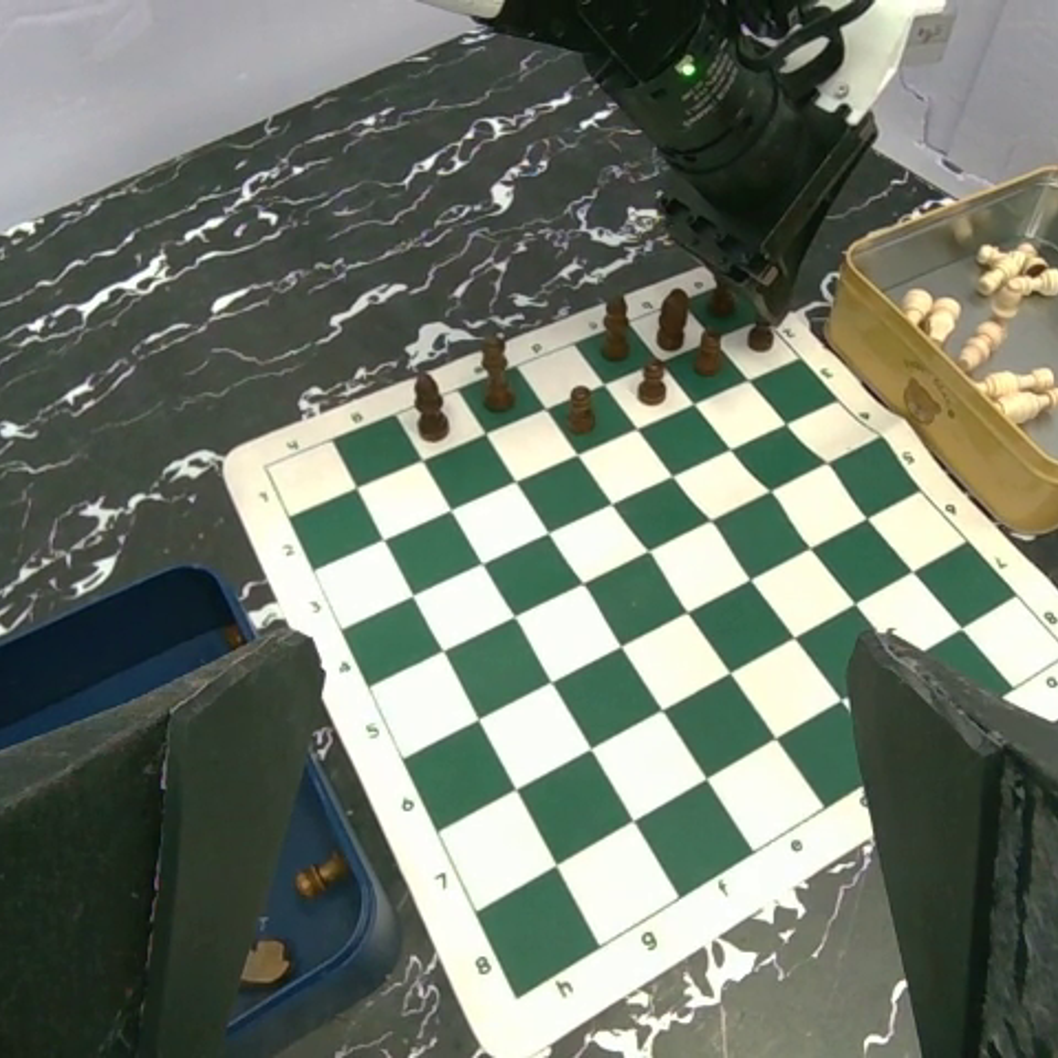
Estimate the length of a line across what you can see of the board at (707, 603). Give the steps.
Real size ≈ 33.1 cm
Edge pixels: (356, 764), (957, 489)
Size in pixels = √((957 - 356)² + (764 - 489)²) = 661 px
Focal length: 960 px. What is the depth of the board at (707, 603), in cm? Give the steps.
Distance = focal length · real size / size in pixels = 960 · 33.1 / 661 = 48.1 cm
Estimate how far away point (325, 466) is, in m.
0.504
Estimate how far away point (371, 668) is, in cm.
44.0
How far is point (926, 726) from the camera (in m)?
0.112
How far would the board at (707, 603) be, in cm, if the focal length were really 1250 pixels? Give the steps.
Distance = focal length · real size / size in pixels = 1250 · 33.1 / 661 = 62.6 cm
